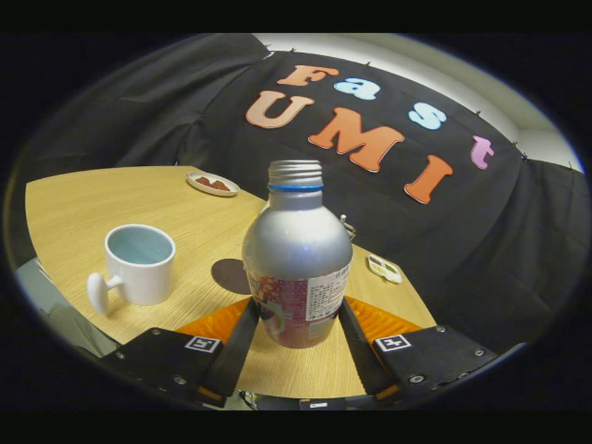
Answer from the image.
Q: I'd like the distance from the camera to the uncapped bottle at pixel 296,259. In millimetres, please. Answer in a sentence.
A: I'd estimate 97 millimetres.
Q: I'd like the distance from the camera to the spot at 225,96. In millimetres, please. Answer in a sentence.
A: I'd estimate 822 millimetres.
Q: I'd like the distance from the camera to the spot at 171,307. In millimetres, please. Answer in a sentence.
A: I'd estimate 186 millimetres.
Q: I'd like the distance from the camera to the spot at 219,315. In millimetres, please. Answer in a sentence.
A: I'd estimate 112 millimetres.
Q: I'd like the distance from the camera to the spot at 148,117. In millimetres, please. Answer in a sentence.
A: I'd estimate 641 millimetres.
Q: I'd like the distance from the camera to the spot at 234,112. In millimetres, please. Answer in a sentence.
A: I'd estimate 852 millimetres.
